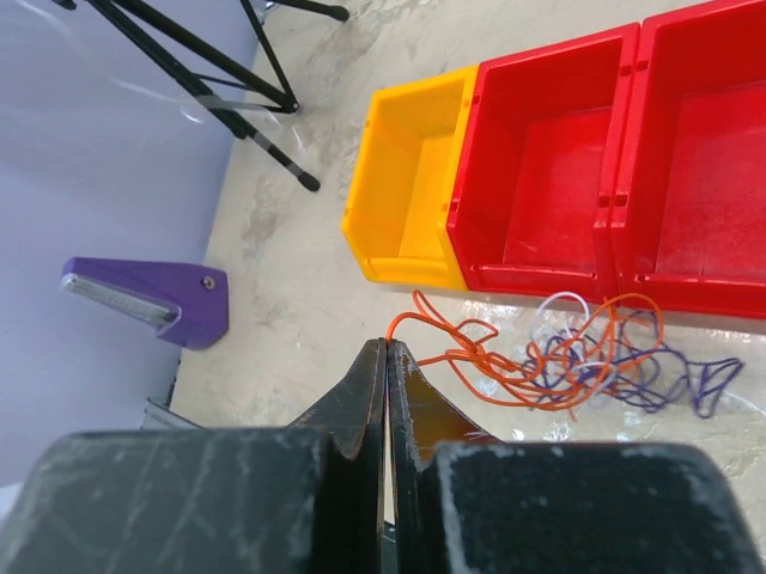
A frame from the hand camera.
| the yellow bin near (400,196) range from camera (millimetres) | 484 |
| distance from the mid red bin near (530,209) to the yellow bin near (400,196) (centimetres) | 14.0 |
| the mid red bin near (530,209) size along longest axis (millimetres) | 180 |
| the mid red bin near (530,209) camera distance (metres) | 0.404 |
